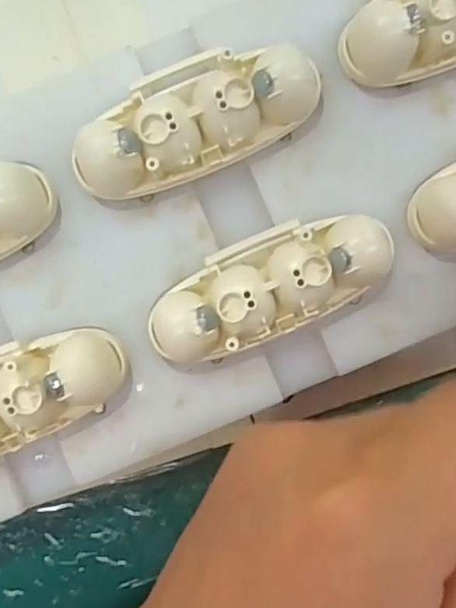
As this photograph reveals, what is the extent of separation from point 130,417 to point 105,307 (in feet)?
0.10

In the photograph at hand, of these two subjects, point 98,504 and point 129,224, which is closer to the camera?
point 129,224

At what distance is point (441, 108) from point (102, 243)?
95 mm

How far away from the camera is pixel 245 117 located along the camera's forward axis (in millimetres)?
138

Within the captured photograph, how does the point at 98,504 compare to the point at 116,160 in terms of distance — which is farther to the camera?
the point at 98,504

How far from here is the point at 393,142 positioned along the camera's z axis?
14.8cm

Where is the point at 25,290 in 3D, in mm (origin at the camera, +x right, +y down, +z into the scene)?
(-52, -3, 150)

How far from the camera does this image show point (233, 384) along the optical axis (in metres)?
0.15

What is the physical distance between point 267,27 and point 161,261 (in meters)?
0.07

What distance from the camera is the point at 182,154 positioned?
0.14 m

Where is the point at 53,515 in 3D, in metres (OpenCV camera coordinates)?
(-0.052, 0.063, 0.173)

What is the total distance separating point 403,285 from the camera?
0.493 ft

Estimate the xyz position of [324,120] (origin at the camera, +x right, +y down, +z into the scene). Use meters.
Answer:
(0.025, -0.048, 0.149)

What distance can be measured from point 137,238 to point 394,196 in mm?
68

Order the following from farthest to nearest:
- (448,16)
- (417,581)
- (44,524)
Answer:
(44,524)
(448,16)
(417,581)

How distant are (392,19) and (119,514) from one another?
15.3 cm

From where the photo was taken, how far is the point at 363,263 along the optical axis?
0.14 m

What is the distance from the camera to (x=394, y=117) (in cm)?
14.8

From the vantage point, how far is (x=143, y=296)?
15.1 centimetres

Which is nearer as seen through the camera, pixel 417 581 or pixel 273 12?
pixel 417 581

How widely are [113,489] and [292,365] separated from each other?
0.07 metres

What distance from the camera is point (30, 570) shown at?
17.4cm

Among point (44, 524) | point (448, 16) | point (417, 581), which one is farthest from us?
point (44, 524)
